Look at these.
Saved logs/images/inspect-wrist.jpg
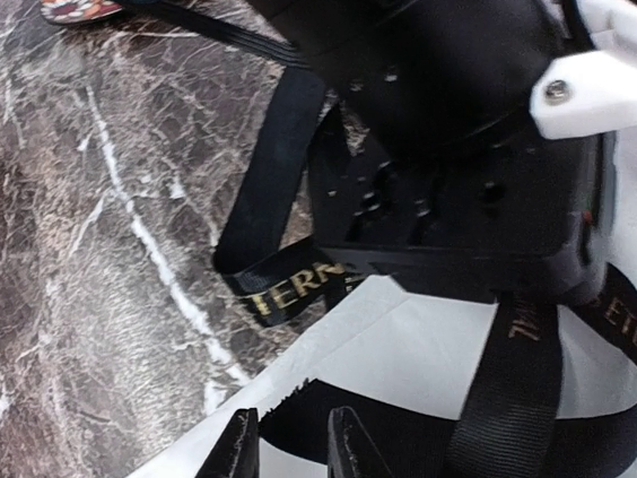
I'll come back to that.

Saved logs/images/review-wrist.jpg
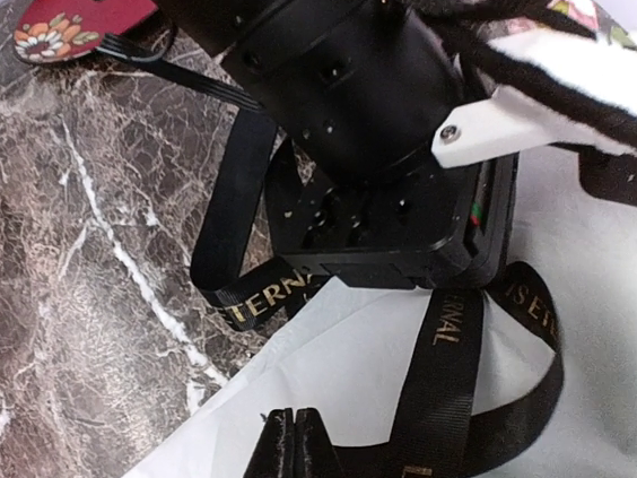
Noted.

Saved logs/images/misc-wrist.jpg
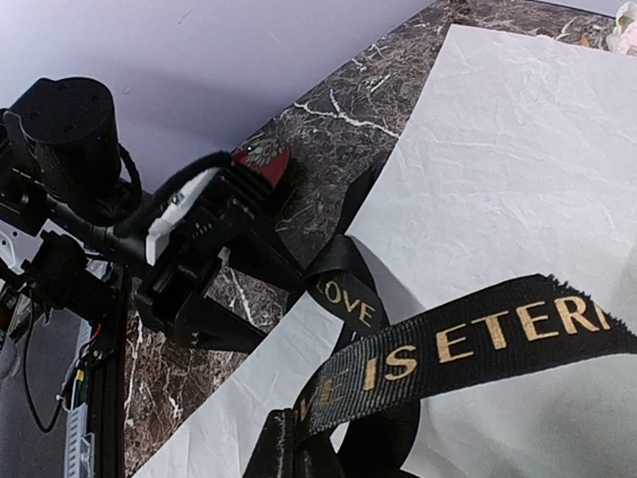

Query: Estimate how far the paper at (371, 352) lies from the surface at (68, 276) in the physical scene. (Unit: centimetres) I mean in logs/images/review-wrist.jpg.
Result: Roughly 16.2 centimeters
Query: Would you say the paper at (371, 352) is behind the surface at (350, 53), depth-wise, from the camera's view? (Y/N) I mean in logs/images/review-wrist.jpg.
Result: Y
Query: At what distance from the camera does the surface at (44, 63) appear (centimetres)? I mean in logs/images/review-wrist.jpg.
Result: Roughly 21.3 centimeters
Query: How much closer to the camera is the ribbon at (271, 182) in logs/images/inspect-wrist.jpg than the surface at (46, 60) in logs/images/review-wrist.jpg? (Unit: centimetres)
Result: 4.5 centimeters
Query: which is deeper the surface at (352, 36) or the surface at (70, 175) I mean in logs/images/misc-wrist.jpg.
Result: The surface at (352, 36)
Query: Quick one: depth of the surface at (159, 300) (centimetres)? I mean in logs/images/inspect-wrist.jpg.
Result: Roughly 15.7 centimeters
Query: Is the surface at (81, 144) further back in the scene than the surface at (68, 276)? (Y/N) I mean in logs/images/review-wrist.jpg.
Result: Y
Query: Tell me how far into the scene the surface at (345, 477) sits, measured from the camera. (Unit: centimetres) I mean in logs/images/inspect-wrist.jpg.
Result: Roughly 7.2 centimeters
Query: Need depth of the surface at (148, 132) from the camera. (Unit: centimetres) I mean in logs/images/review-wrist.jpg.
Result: Roughly 21.2 centimeters
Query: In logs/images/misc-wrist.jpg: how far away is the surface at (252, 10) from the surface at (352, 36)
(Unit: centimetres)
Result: Roughly 17.9 centimeters
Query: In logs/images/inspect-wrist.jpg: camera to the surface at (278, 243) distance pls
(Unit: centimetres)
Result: Roughly 16.3 centimeters
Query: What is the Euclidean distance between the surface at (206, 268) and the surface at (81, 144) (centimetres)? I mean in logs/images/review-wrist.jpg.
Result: Roughly 12.4 centimeters
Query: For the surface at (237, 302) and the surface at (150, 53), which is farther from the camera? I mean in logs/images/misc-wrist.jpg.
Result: The surface at (150, 53)
